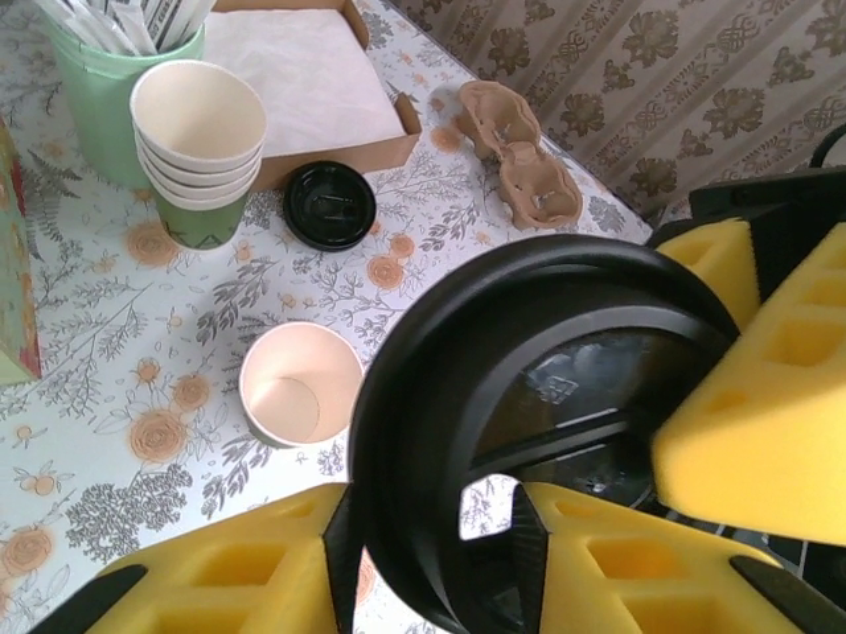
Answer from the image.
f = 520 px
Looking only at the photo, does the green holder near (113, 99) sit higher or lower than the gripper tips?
The green holder near (113, 99) is higher in the photo.

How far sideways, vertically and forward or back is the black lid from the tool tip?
It's 0.6 inches to the right, 1.0 inches up and 0.2 inches forward.

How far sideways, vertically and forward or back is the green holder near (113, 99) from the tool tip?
It's 9.3 inches to the left, 2.1 inches up and 13.4 inches forward.

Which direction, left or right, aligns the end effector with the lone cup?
Pretty sure it's left.

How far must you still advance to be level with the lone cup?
About 12.6 inches.

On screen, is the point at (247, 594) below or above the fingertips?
In the camera image, the point at (247, 594) is below the fingertips.

